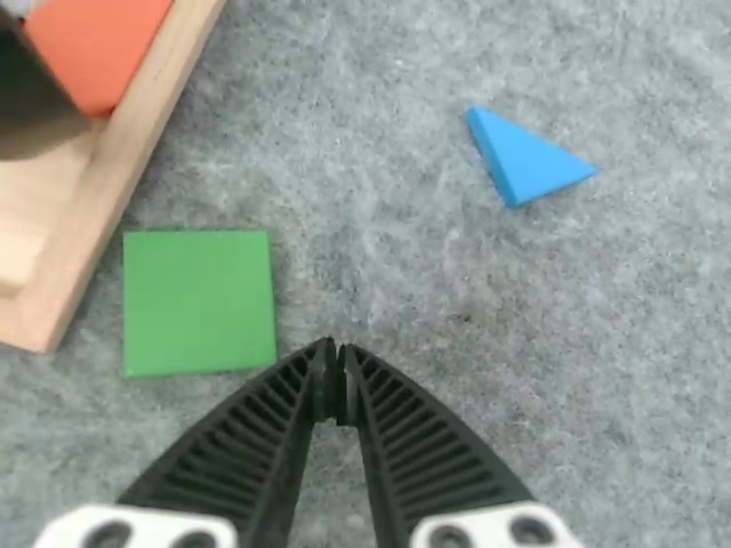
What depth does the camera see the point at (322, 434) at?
0.143m

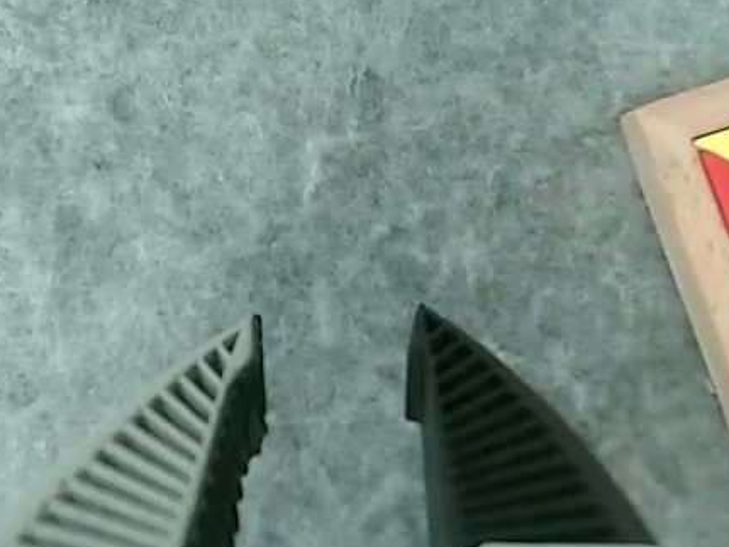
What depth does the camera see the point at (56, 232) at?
0.150m

